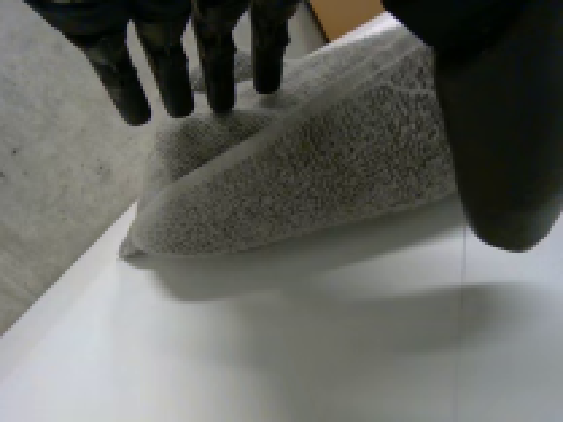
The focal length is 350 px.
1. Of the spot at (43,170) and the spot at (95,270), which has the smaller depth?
the spot at (95,270)
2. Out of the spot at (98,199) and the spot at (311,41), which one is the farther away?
the spot at (311,41)
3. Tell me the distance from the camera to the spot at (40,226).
19.6 inches
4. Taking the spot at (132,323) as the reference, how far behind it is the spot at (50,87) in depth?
10.5 inches
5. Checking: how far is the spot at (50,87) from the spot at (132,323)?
18.2 inches
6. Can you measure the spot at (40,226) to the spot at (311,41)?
40.9 inches
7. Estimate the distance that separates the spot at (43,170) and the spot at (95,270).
7.7 inches
